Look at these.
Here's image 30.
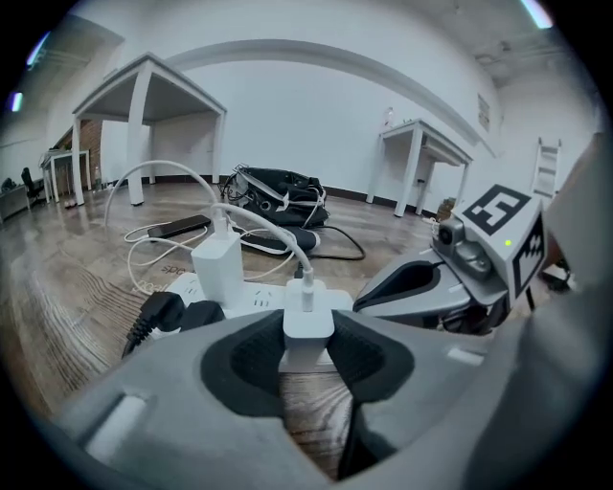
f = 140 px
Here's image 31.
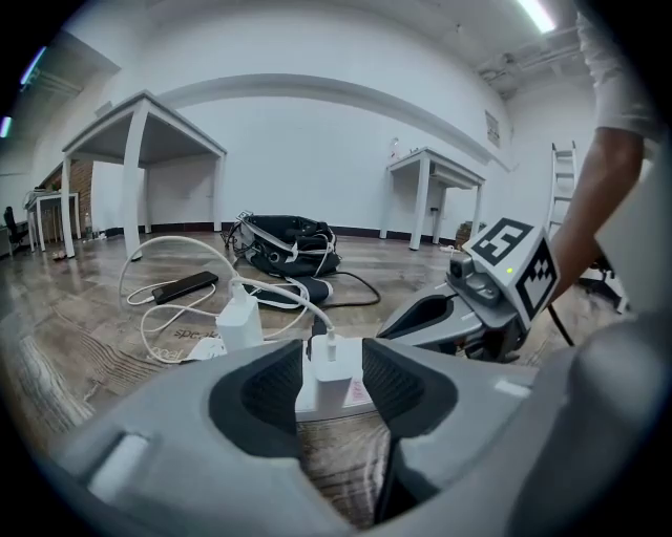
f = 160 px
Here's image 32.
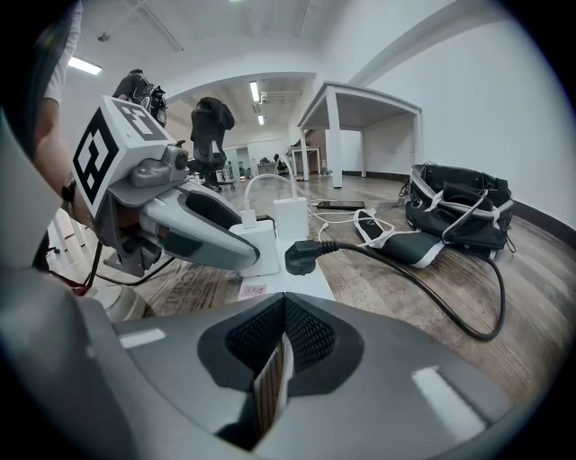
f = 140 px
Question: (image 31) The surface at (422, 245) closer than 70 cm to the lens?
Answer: No.

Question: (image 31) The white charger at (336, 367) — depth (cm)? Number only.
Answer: 10.3

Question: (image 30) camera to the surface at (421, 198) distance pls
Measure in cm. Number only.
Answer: 149.2

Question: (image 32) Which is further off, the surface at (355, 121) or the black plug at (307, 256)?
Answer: surface at (355, 121)

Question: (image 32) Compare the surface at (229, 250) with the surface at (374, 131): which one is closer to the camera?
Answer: surface at (229, 250)

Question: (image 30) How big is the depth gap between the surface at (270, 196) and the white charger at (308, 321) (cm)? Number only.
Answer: 31.6

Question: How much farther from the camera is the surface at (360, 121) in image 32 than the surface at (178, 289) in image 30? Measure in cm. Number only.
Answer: 116.4

